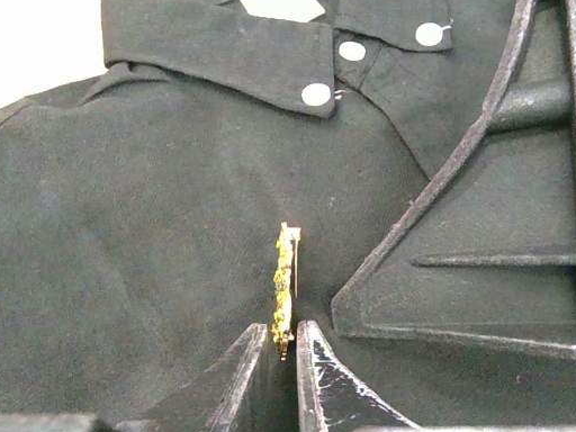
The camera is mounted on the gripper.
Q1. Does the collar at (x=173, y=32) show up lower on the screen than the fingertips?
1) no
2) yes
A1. 1) no

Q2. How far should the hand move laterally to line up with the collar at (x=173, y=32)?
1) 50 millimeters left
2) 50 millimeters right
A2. 1) 50 millimeters left

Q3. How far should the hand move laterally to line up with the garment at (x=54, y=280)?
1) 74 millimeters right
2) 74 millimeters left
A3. 2) 74 millimeters left

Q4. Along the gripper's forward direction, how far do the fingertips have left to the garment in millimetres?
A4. 15 millimeters

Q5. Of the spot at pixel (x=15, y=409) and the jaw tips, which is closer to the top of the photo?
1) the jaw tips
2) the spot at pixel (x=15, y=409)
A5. 1) the jaw tips

